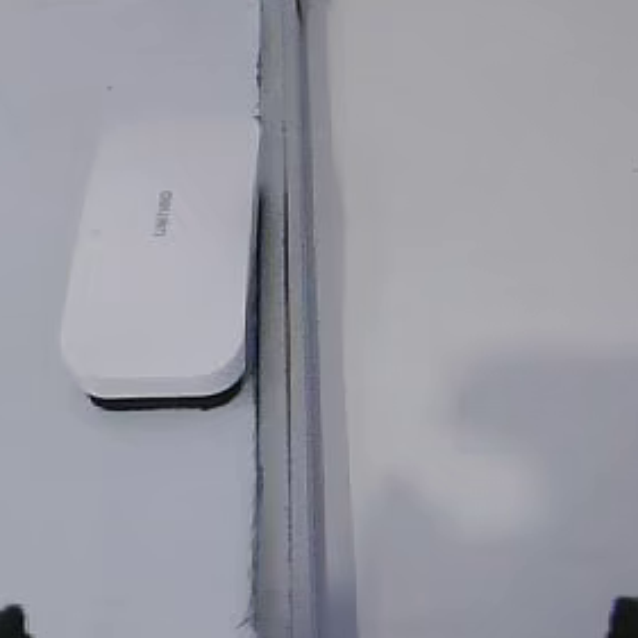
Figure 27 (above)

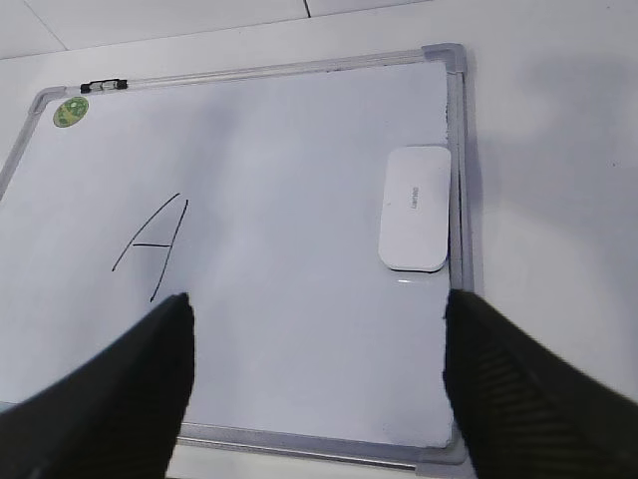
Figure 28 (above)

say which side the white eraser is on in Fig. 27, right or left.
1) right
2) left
2
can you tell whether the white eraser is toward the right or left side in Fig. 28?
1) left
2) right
2
